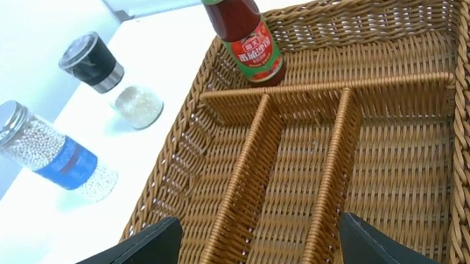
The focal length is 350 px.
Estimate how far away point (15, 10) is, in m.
0.628
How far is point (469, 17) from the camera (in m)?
0.287
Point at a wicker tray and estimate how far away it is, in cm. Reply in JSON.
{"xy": [368, 131], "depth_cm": 33.5}
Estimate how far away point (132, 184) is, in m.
0.457
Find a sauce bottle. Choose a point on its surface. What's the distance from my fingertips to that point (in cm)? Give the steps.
Where the fingertips would meet: pixel (259, 222), depth ≈ 14.9 cm
Sauce bottle: pixel (239, 25), depth ≈ 34.8 cm
Ahead = object depth − fingertip depth = 34.8 − 14.9 = 19.9 cm
Right of the fingertips ≈ -2.7 cm
Down from the fingertips ≈ -17.4 cm
Total distance = √(ahead² + right² + down²) = √(19.9² + (-2.7)² + (-17.4)²) = 26.6 cm
